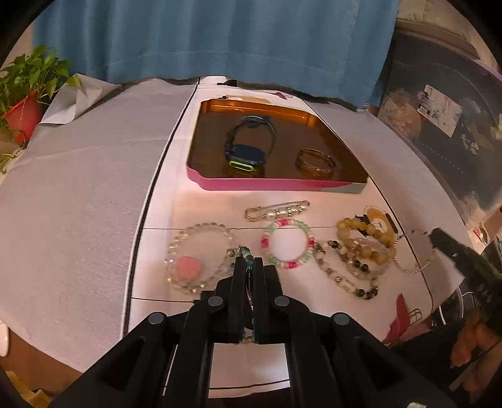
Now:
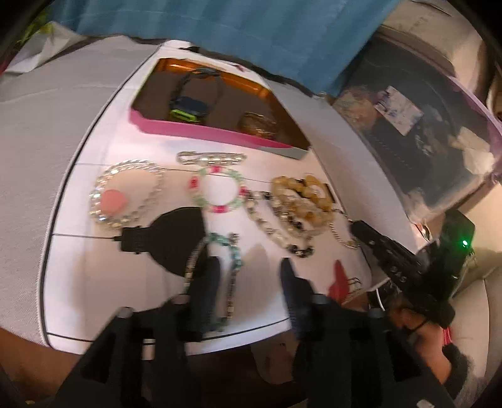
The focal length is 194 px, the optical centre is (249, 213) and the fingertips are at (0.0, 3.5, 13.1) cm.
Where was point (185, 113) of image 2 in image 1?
[244, 164]
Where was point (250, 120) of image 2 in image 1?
[306, 158]
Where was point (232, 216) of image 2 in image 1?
[303, 270]
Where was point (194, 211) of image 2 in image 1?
[268, 270]
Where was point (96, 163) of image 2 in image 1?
[164, 228]
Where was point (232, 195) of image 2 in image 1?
[302, 248]
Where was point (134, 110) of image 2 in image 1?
[191, 167]
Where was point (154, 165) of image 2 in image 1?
[223, 226]
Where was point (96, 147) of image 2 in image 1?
[160, 211]
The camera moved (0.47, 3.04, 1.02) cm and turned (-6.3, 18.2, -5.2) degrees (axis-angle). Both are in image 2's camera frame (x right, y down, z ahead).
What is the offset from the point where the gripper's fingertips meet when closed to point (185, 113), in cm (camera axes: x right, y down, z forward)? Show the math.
Same point in image 1: (244, 164)
Lens distortion: too large to triangulate
Depth by eye ≈ 19.5 cm
Right of the camera ≈ -7.4 cm
Down from the camera ≈ -11.6 cm
Offset = (right, down, depth) - fingertips = (-7.4, -11.6, 19.5) - (0.0, 3.5, 13.1) = (-7.4, -15.1, 6.4) cm
Between the fingers? no
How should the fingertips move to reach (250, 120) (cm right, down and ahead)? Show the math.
Same point in image 1: (306, 158)
Lens distortion: too large to triangulate
Depth by eye ≈ 26.5 cm
Right of the camera ≈ 0.1 cm
Down from the camera ≈ -13.7 cm
Offset = (right, down, depth) - fingertips = (0.1, -13.7, 26.5) - (0.0, 3.5, 13.1) = (0.1, -17.2, 13.4) cm
Between the fingers? no
